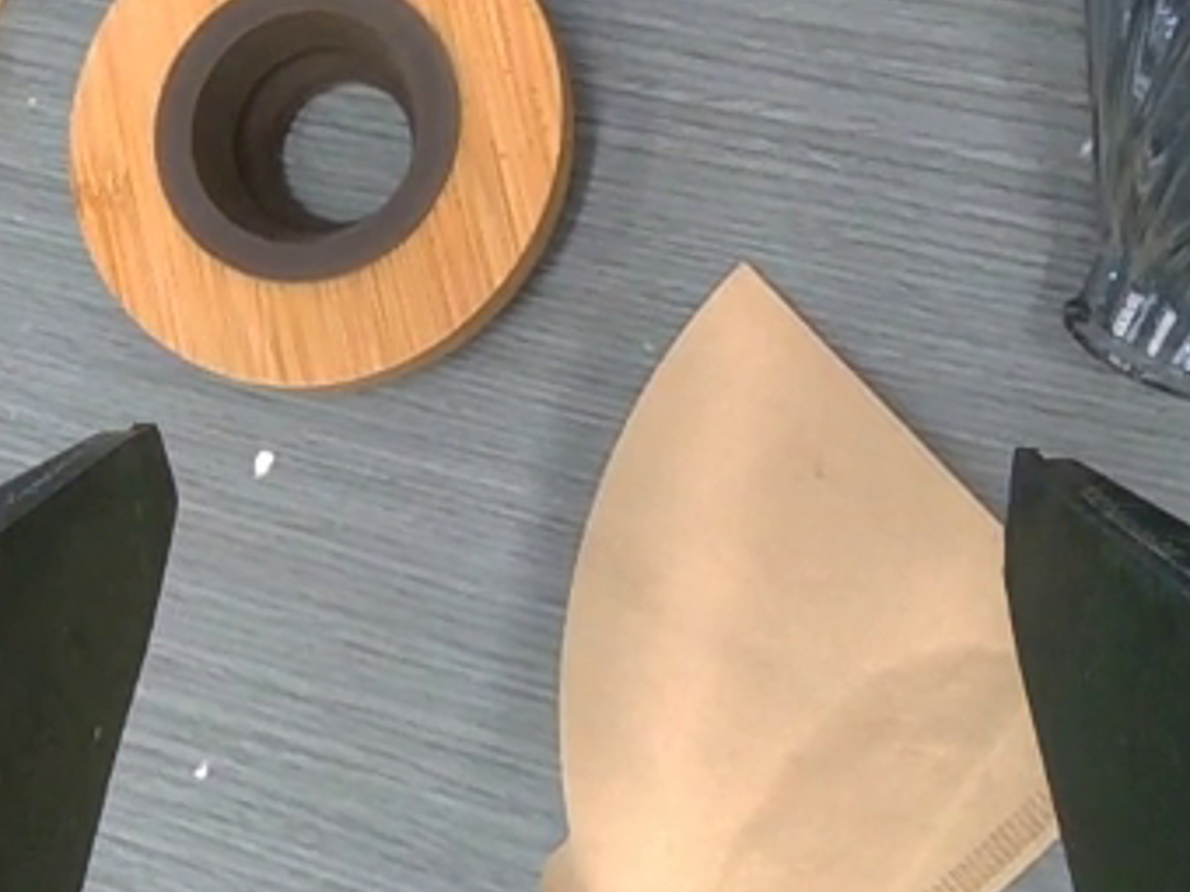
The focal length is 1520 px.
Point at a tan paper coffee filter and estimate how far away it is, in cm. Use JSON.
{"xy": [799, 760], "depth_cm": 27.9}
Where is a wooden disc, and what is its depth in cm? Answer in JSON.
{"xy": [306, 306], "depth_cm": 28.5}
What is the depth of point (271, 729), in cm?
30.0
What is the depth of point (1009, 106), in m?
0.290
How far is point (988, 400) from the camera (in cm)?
28.4
